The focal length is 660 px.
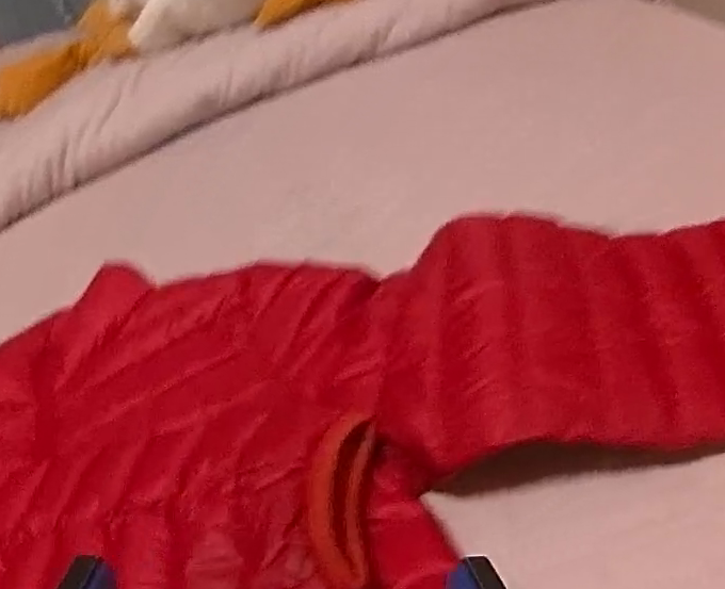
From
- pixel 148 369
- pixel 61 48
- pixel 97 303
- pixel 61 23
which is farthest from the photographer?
pixel 61 23

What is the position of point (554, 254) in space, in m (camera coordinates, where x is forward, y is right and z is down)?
(0.295, 0.088, -0.020)

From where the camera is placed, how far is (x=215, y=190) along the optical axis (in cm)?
55.5

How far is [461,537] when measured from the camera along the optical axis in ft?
0.786

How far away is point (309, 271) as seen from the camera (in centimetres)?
35.7

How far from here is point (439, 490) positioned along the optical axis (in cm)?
25.9

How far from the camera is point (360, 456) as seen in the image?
247 millimetres

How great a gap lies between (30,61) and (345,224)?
76.8 cm

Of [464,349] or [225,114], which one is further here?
[225,114]

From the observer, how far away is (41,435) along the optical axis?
0.319 meters

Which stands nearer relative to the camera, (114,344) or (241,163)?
(114,344)

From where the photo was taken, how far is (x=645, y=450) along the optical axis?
0.246m

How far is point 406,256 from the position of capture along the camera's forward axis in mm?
395

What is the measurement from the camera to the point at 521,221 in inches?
12.52

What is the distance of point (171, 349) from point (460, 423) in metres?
0.179

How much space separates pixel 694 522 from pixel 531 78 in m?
0.431

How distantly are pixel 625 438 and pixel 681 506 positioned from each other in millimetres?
38

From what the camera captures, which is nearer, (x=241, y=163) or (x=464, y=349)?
(x=464, y=349)

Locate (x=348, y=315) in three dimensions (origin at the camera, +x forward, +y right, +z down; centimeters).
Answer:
(32.4, -0.7, 1.0)

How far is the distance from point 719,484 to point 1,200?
73.8cm

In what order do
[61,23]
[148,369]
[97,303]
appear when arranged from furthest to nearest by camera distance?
[61,23], [97,303], [148,369]

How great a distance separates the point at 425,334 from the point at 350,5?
57.3 cm

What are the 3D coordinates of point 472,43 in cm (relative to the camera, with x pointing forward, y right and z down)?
(66.0, 12.1, -26.9)
